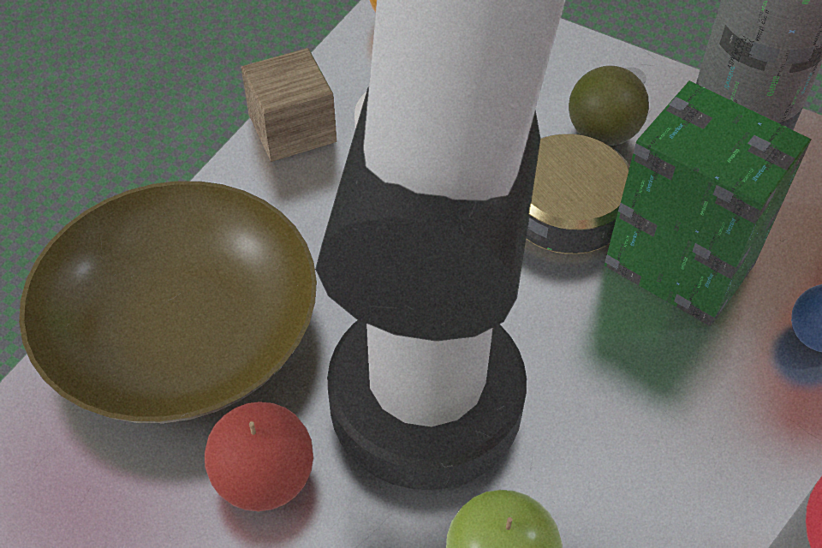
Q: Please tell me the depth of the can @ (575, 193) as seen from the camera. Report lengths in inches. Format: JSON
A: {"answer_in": 27.2}
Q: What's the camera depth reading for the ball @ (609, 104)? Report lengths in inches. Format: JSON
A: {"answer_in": 28.4}
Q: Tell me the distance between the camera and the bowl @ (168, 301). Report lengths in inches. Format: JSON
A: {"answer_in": 26.6}
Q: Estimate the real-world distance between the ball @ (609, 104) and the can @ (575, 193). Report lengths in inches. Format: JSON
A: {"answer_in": 3.0}
